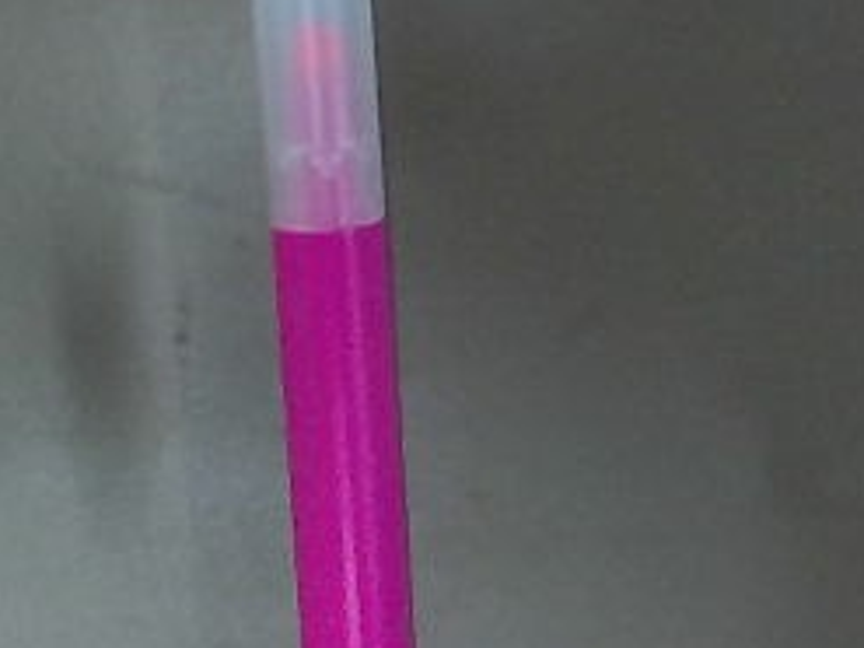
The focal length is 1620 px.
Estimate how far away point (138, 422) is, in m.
0.228
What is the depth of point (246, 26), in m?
0.217
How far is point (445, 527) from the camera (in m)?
0.229
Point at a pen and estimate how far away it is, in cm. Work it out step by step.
Pixel: (313, 1)
Edge pixels: (288, 442), (399, 434)
Apparent size = sqrt((399 - 288)^2 + (442 - 434)^2) = 111 px
Actual size ≈ 1.5 cm
Distance from the camera = focal length * actual size / apparent size = 1620 * 1.5 / 111 = 21.9 cm
